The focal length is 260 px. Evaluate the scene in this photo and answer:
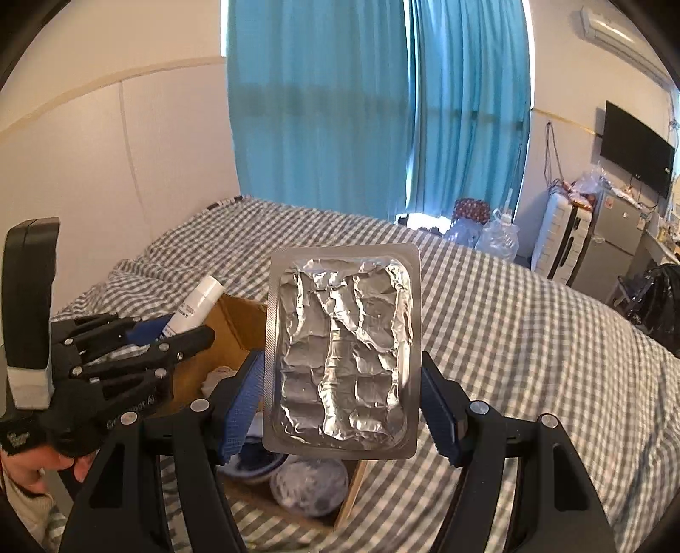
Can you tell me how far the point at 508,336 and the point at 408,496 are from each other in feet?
0.815

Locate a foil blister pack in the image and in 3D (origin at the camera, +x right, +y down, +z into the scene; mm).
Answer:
(344,345), at (2, 24, 102)

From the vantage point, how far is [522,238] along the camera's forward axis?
159.4 centimetres

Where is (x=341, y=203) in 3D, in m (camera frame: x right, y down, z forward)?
(0.010, -0.427, 1.330)

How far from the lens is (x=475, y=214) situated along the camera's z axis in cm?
170.4

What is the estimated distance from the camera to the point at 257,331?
11.63 inches

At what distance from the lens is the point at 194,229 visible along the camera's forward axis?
0.579m

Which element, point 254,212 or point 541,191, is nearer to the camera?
point 254,212

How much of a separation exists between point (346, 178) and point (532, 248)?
147.0cm

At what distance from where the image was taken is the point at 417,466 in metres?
0.213

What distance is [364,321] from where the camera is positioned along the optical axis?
0.104 meters

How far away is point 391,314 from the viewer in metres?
0.105

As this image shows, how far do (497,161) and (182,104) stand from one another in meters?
1.956

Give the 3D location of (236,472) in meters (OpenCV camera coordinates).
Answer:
(-0.071, 0.129, 0.138)

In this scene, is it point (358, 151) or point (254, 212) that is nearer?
point (254, 212)

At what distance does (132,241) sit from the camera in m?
0.504

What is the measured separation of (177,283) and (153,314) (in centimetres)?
8.3

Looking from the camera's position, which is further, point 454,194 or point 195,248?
point 454,194
